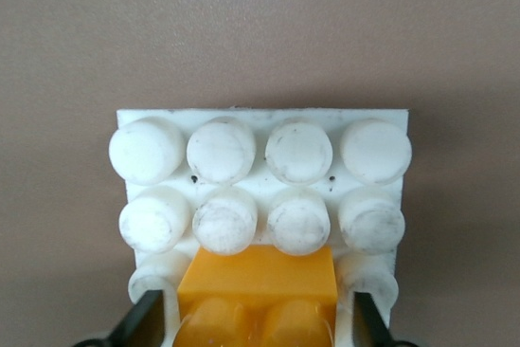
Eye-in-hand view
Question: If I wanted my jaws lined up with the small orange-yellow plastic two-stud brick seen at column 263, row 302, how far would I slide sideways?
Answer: 0.003 metres to the right.

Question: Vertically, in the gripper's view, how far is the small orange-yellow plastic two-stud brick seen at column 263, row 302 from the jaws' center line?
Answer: 0.013 metres up.

